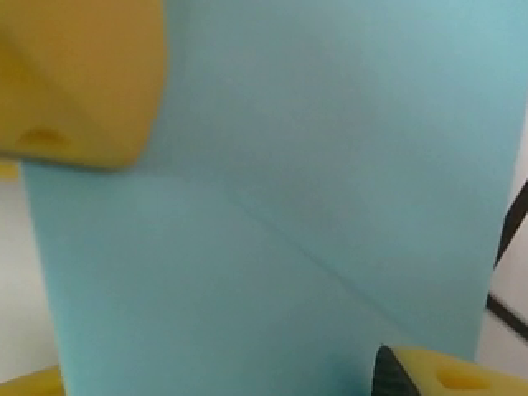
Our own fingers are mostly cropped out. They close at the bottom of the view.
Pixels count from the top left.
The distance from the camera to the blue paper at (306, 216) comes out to twelve centimetres.
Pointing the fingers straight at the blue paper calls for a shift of one centimetre to the right and one centimetre up.
